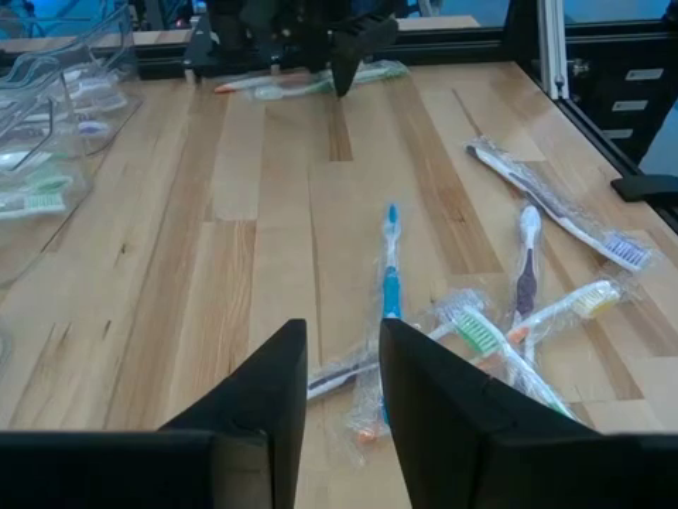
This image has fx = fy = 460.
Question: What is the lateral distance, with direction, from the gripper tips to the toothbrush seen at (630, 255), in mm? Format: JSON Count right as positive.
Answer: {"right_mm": 211}

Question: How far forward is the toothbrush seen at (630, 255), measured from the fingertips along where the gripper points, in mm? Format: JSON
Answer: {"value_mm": 198}

